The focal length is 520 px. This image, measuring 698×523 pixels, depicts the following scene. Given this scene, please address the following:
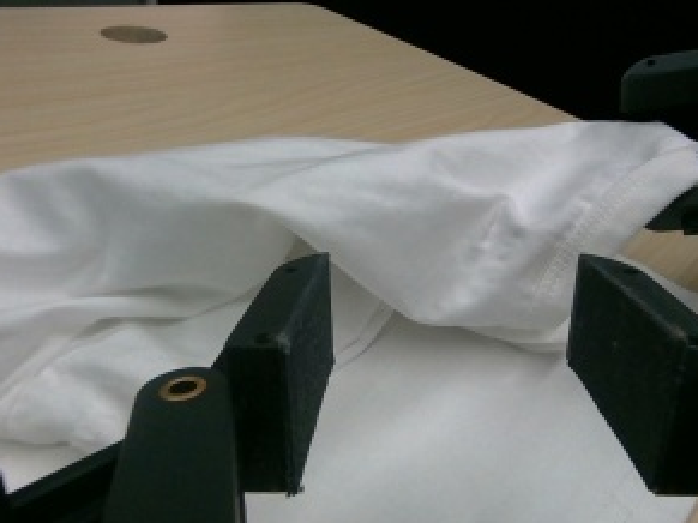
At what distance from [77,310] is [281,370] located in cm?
13.0

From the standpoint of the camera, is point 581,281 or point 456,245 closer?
point 581,281

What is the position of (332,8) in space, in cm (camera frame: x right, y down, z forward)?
(-4.7, -77.6, 159.4)

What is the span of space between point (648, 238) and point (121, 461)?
300 mm

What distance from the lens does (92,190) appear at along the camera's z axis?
180mm

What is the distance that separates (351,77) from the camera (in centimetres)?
43.5

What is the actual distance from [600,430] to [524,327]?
0.144 ft

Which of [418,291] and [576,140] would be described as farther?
[576,140]

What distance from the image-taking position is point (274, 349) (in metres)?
0.07

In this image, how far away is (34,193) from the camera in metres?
0.18

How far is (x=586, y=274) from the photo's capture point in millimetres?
91

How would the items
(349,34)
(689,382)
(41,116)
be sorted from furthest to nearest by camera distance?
(349,34) > (41,116) > (689,382)

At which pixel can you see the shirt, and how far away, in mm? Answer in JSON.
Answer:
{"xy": [296, 212], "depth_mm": 164}

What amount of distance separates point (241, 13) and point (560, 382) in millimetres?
516

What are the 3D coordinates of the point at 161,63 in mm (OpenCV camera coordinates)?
(-138, -148, 401)

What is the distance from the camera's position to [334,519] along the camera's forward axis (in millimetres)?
142

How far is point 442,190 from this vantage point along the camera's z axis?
0.553 ft

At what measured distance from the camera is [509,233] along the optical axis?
0.564 ft
